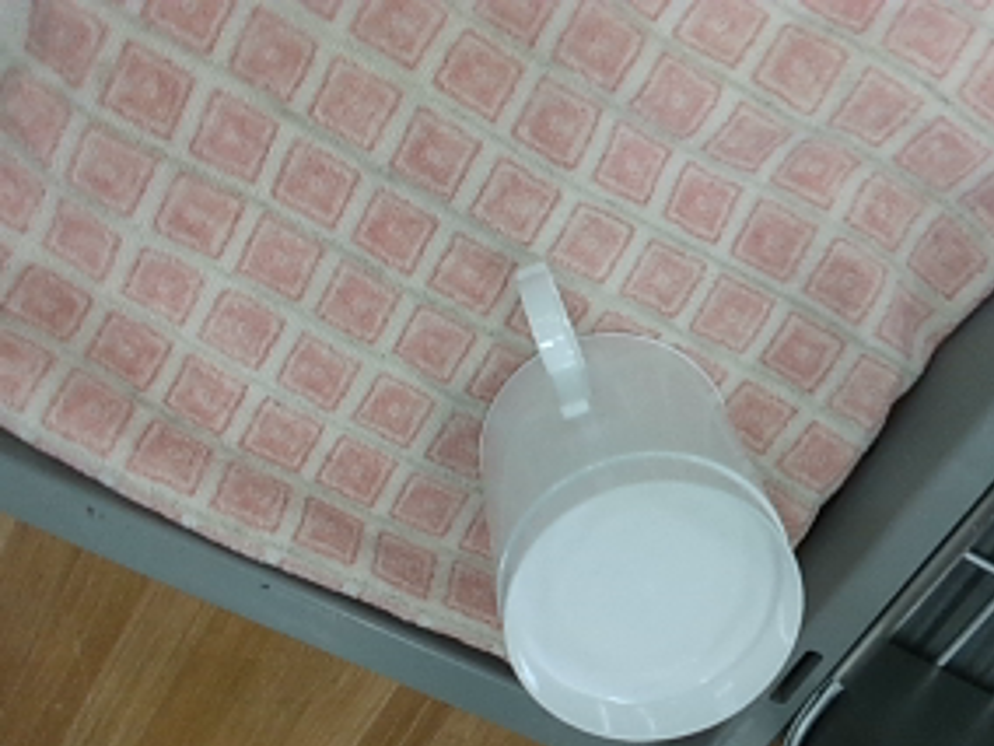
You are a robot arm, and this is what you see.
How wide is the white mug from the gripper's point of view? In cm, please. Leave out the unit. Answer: 6.3
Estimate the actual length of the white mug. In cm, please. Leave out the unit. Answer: 10.4
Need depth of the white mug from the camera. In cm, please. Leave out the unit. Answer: 23.6
